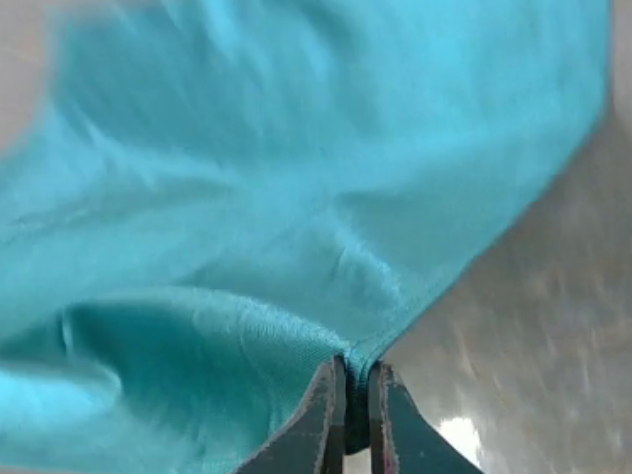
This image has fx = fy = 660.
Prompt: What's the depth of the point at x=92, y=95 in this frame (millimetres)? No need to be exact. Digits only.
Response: 556

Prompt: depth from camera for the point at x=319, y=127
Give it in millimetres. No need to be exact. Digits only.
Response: 441

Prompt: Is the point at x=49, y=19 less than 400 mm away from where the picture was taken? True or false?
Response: False.

